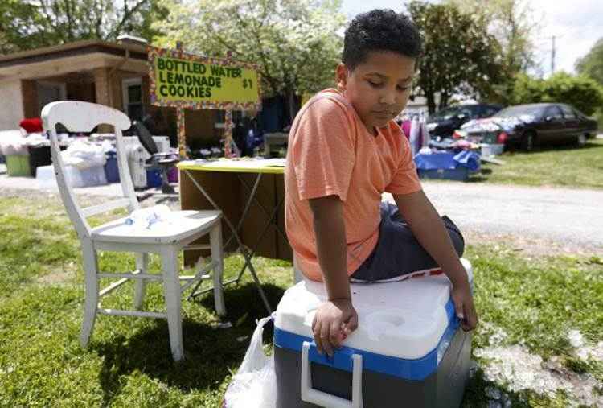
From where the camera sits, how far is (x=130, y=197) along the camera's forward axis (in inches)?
110

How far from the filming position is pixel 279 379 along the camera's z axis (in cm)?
150

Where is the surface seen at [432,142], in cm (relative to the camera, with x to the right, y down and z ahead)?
(268, -126, 954)

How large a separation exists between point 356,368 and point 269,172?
145 cm

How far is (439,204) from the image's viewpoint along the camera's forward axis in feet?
20.7

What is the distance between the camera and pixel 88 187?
26.5 ft

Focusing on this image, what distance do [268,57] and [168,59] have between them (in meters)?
12.7

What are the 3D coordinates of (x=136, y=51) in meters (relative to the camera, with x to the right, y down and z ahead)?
(-4.64, -4.27, 13.04)

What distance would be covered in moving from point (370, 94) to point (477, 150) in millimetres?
9360

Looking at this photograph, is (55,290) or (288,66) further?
(288,66)

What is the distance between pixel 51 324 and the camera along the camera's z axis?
269 cm

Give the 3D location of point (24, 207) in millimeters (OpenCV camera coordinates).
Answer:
(-3780, 44, 6336)

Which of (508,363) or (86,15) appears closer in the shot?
(508,363)

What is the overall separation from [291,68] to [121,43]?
18.1 feet

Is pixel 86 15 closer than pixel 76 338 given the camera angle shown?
No

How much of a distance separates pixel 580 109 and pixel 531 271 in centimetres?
1878

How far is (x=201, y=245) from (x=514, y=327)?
1.88 metres

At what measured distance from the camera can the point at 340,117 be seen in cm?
138

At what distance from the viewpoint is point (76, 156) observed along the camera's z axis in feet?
26.4

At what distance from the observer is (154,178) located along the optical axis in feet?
27.1

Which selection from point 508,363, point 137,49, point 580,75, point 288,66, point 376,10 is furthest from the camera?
point 580,75

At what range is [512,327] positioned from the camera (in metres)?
2.52

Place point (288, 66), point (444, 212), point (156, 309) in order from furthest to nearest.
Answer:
point (288, 66) > point (444, 212) > point (156, 309)
